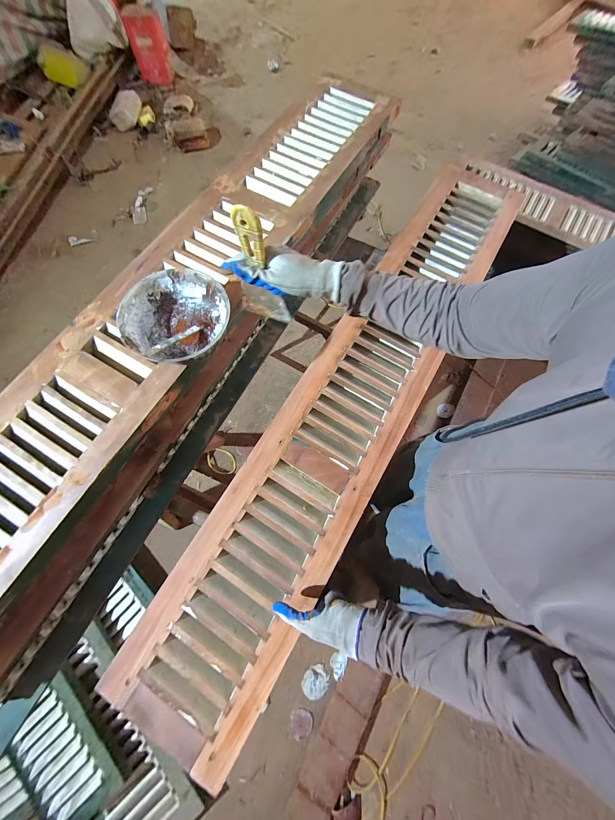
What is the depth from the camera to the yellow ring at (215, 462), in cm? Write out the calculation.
Edge pixels: (207, 460), (236, 460)
Physical size parallel to the image plane: about 15.0 cm
Apparent size = 236 - 207 = 29 px
Focal length: about 270 px
Depth = focal length * physical size / apparent size = 270 * 15.0 / 29 = 139.7 cm
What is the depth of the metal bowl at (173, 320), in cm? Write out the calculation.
Edge pixels: (115, 315), (230, 315)
Physical size parallel to the image plane: about 23.8 cm
Apparent size = 230 - 115 = 115 px
Depth = focal length * physical size / apparent size = 270 * 23.8 / 115 = 55.9 cm
